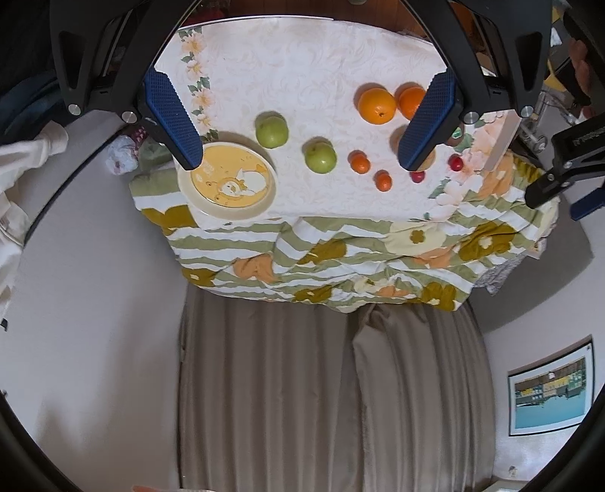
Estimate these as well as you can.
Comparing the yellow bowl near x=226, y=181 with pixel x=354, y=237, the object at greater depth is pixel x=354, y=237.
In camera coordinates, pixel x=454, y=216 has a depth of 0.799 meters.
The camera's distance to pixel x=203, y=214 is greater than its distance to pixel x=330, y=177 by 0.070 meters.
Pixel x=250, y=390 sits 1.152 meters from the camera.
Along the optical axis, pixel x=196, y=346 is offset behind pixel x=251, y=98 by 0.963 meters.
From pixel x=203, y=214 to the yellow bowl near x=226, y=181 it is 0.124 meters.
